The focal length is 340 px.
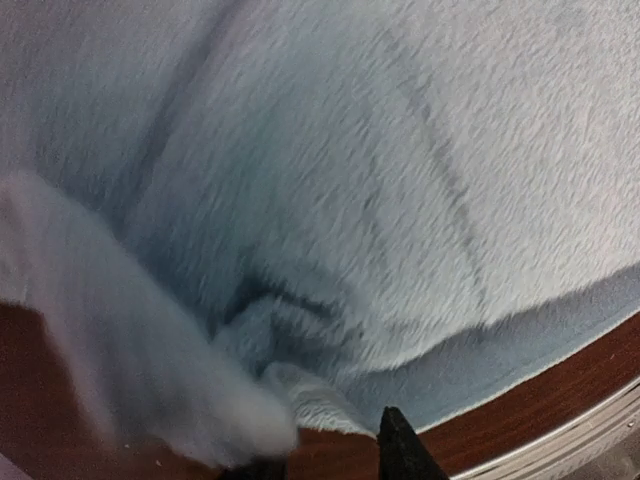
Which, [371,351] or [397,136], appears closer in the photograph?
[397,136]

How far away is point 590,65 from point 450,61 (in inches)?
2.62

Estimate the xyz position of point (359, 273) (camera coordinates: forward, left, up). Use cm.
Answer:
(11.9, -1.1, -0.8)

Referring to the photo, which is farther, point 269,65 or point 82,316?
point 82,316

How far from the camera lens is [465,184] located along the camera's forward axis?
0.365ft

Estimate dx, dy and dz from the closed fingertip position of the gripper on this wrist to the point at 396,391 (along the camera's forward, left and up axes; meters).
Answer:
(0.044, -0.029, -0.009)

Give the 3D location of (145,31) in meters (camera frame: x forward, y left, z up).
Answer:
(0.082, 0.059, 0.071)

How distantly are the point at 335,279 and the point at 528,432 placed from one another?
7.00 inches

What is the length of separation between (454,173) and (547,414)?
0.17 m

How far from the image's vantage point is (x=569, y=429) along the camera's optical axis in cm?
18.5

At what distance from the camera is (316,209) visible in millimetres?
111

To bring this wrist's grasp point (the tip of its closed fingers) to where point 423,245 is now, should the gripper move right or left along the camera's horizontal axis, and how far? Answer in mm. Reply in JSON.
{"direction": "right", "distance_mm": 33}

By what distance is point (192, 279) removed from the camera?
11.7 cm

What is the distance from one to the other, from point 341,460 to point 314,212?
0.439ft

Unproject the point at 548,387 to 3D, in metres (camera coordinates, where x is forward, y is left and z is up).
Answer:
(0.152, -0.125, -0.078)

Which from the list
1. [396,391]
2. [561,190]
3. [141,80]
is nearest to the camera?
[141,80]

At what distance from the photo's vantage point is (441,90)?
0.326 ft

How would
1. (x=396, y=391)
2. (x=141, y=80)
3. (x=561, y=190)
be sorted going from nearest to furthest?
(x=141, y=80) → (x=561, y=190) → (x=396, y=391)

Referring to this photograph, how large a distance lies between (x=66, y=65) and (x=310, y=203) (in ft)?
0.34

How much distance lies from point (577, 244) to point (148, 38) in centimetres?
18.5

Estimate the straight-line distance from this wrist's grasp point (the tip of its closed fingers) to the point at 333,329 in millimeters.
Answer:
40

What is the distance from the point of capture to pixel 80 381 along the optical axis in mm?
133

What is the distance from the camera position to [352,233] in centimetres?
11.5

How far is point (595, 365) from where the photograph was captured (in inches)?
5.95

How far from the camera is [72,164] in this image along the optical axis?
97 mm

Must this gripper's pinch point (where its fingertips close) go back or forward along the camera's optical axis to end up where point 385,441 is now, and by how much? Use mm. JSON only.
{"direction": "back", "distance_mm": 18}
